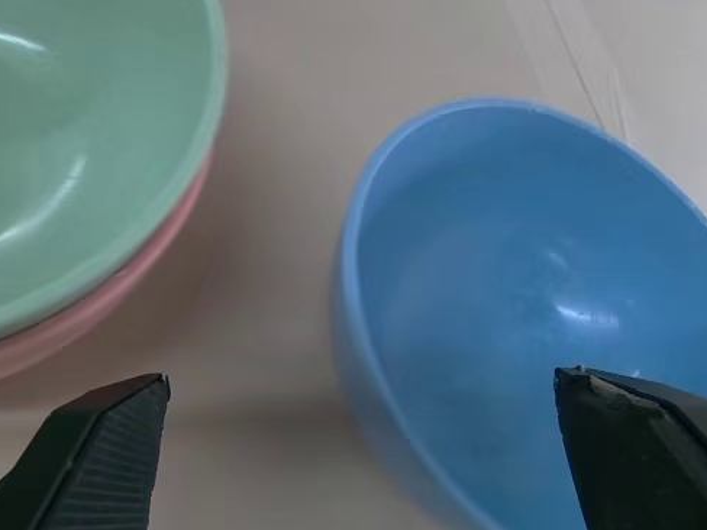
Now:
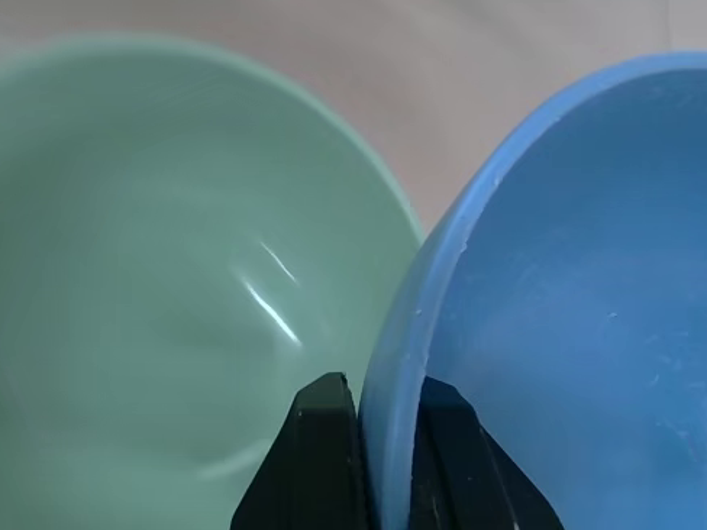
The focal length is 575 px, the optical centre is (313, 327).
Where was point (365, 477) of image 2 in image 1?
on the gripper
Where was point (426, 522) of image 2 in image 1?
on the gripper
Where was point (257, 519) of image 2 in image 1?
on the gripper
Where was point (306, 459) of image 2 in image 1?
on the gripper
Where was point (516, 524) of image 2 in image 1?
on the gripper
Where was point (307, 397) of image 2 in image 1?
on the gripper
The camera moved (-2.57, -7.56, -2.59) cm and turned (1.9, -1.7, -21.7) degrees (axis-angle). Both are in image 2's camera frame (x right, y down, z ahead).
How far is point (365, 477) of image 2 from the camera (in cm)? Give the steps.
In image 1: it moves with the camera, so can't triangulate
Estimated depth ≈ 6.9 cm
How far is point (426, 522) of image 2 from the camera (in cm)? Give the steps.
In image 1: it moves with the camera, so can't triangulate
Estimated depth ≈ 6.2 cm
